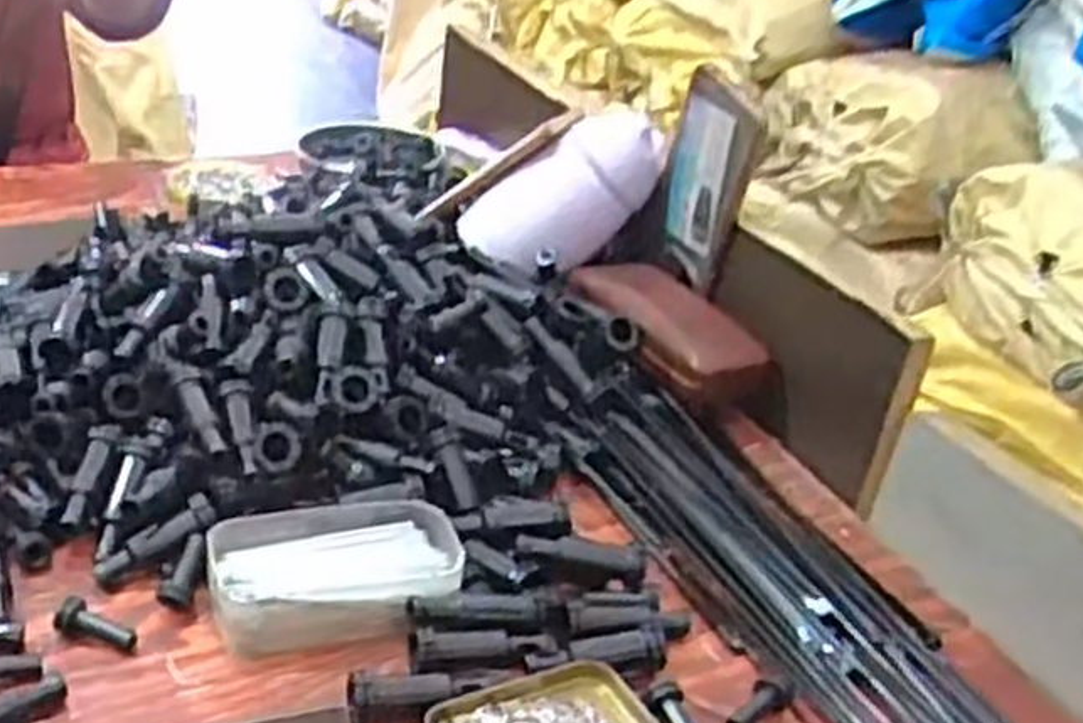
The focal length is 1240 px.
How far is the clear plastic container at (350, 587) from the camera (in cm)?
61.0
